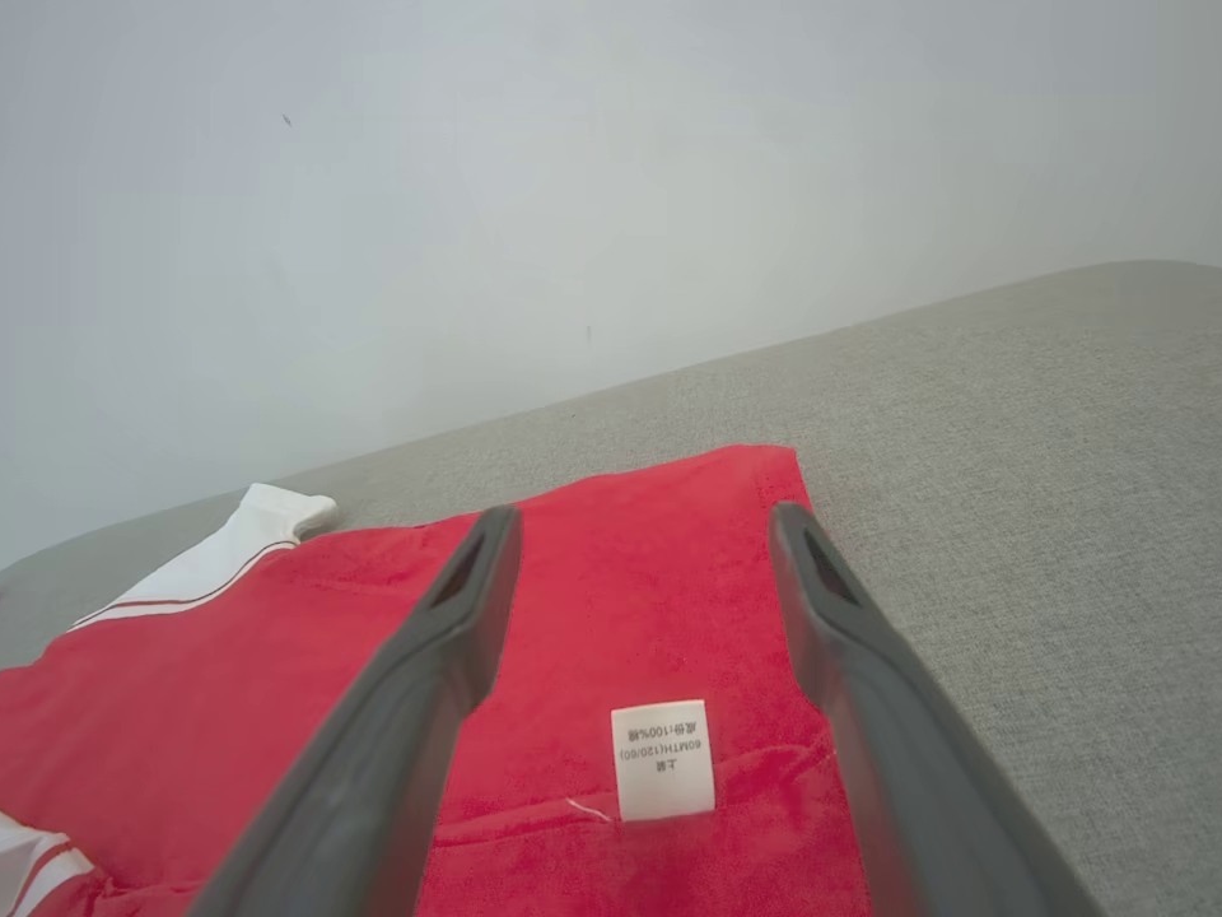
which farther the shirt or the label = shirt
breadth of the label (centimeters) = 2.5
the shirt–the label distance (centimeters) = 7.9
